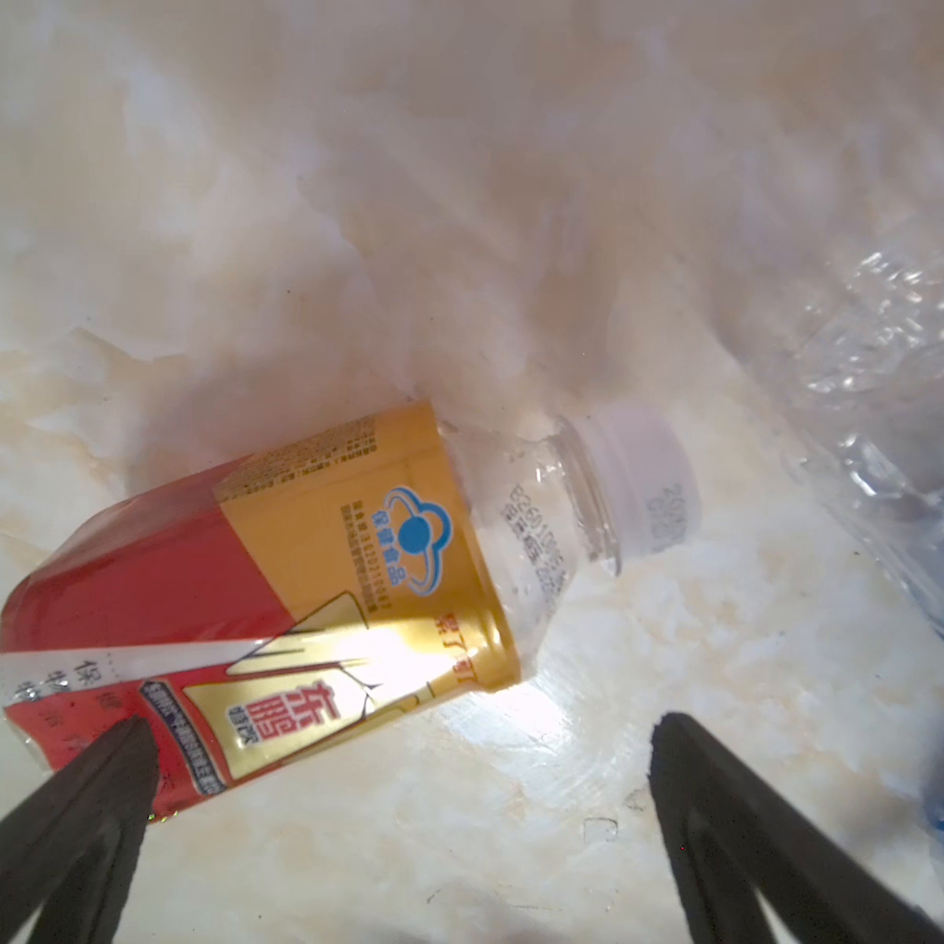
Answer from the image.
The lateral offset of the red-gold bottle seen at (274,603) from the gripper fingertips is 2.0 centimeters to the left.
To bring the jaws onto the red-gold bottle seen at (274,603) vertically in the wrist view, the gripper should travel 2.6 centimeters up.
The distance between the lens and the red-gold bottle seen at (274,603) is 8.9 centimeters.
